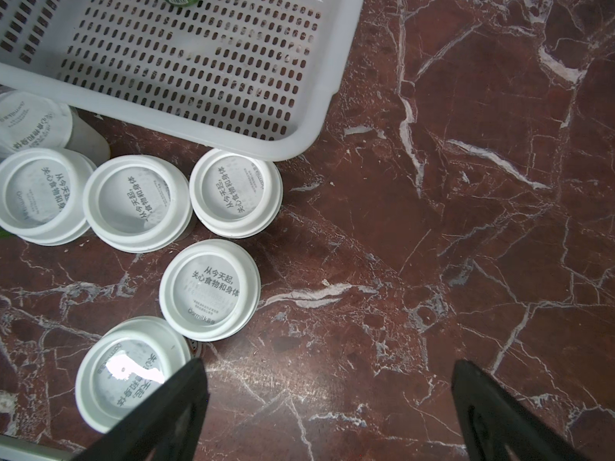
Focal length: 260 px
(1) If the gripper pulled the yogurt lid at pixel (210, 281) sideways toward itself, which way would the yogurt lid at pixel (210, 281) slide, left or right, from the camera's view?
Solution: Right.
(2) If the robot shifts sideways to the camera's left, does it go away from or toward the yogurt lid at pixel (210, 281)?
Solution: Toward.
